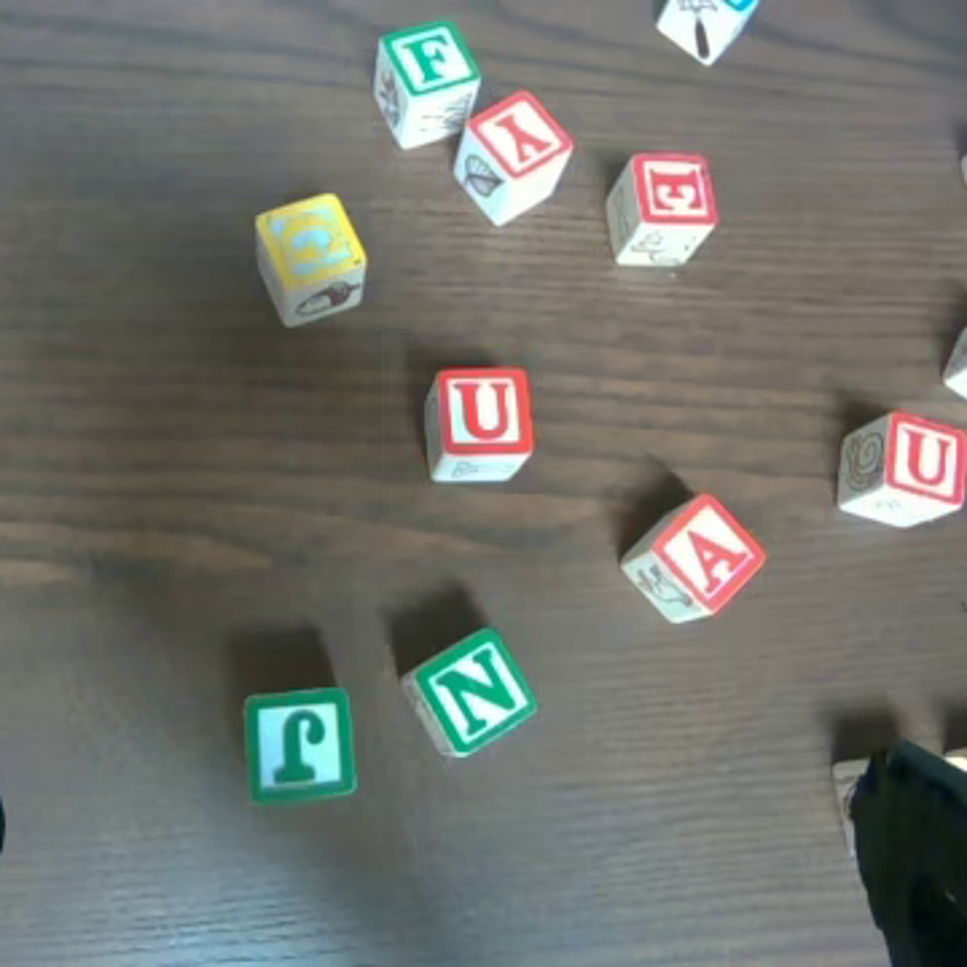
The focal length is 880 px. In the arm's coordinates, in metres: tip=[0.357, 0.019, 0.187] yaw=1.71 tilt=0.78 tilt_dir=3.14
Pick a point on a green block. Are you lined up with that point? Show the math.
Green block: at (296, 721)
Spot straight below the gripper: (330, 778)
Gap right in the image: about -0.010 m
Gap up in the image: about 0.017 m
Image right, in the arm's axes = (cos(yaw), sin(yaw)) = (cos(1.71), sin(1.71)) = (-0.139, 0.990)
Image up, in the arm's axes = (-sin(yaw), cos(yaw)) = (-0.990, -0.139)
Move = gap right * image right + gap up * image up = -0.010 * (-0.139, 0.990) + 0.017 * (-0.990, -0.139) = (-0.015, -0.012) m
Goal = tip + move = (0.357, 0.019) + (-0.015, -0.012) = (0.342, 0.007) m
Distance to move = sqrt((-0.015)^2 + (-0.012)^2) = 0.019 m
Lined up (within 0.02 m)? 0.019 < 0.02, so yes
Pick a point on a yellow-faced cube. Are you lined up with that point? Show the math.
Yellow-faced cube: at (310, 243)
Spot straight below the gripper: (330, 778)
Gap right in the image: about -0.015 m
Gap up in the image: about 0.173 m
Image right, in the arm's axes = (cos(yaw), sin(yaw)) = (cos(1.71), sin(1.71)) = (-0.139, 0.990)
Image up, in the arm's axes = (-sin(yaw), cos(yaw)) = (-0.990, -0.139)
Move = gap right * image right + gap up * image up = -0.015 * (-0.139, 0.990) + 0.173 * (-0.990, -0.139) = (-0.169, -0.039) m
Goal = tip + move = (0.357, 0.019) + (-0.169, -0.039) = (0.188, -0.020) m
Distance to move = sqrt((-0.169)^2 + (-0.039)^2) = 0.173 m
Lined up (within 0.02 m)? 0.173 >= 0.02, so no
